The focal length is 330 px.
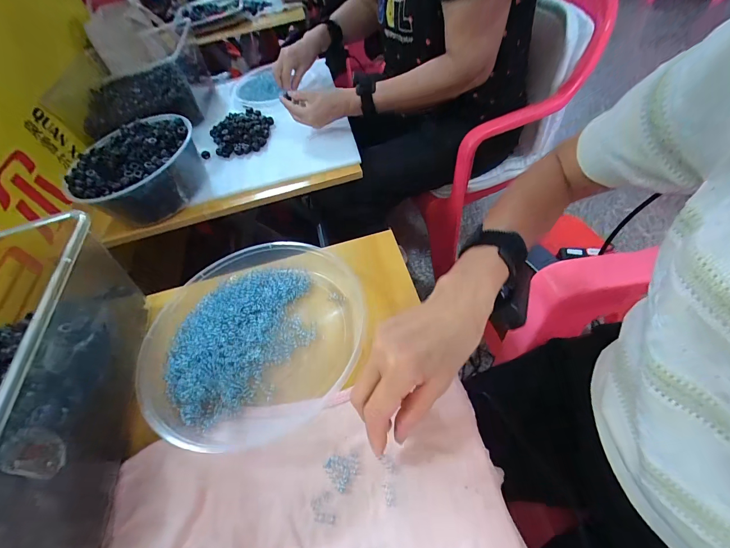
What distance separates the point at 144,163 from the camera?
55.9 cm

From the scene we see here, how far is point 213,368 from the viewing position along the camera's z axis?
1.122 ft

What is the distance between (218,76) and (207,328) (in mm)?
918

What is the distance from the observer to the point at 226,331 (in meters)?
0.36

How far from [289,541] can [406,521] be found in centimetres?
9.3

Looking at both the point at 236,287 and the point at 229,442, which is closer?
the point at 229,442

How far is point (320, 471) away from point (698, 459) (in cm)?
28.7

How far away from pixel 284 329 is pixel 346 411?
115mm

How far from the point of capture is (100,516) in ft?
0.91

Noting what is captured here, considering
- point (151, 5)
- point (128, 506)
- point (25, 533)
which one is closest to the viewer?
point (25, 533)

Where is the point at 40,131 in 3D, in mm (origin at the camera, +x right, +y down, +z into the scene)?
(-644, -283, 655)

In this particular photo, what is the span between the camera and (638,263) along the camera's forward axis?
1.307 ft

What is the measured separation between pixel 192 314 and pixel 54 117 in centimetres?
66.4

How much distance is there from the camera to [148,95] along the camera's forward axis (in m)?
0.74

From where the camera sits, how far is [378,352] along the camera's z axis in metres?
0.25

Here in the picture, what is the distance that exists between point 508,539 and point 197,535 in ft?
0.80

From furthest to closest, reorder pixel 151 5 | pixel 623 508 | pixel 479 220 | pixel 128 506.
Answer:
pixel 151 5, pixel 479 220, pixel 623 508, pixel 128 506

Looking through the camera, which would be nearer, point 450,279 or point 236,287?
point 450,279

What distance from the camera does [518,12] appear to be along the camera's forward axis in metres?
0.54

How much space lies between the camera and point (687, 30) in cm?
59.5

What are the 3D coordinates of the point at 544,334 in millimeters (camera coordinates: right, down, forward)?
(250, 85, 459)

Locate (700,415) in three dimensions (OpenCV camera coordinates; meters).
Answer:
(0.240, 0.101, 0.236)

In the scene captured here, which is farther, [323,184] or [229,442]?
[323,184]
